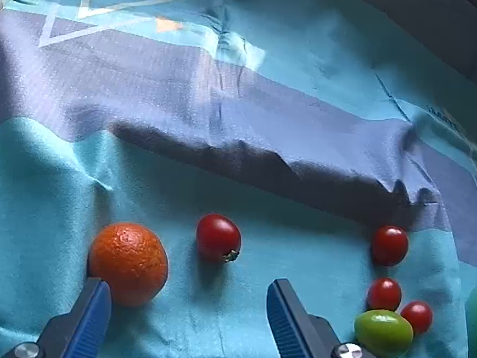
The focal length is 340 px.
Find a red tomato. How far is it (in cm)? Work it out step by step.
Position in the image: (217, 234)
Edges: (218, 214), (218, 262)
Apparent size = 262 - 214 = 48 px
Real size ~ 2.7 cm
Depth = focal length * real size / apparent size = 340 * 2.7 / 48 = 19.1 cm
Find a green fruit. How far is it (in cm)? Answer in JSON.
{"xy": [382, 331], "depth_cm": 17.9}
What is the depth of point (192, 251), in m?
0.20
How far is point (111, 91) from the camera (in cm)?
25.0
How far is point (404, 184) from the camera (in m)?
0.25
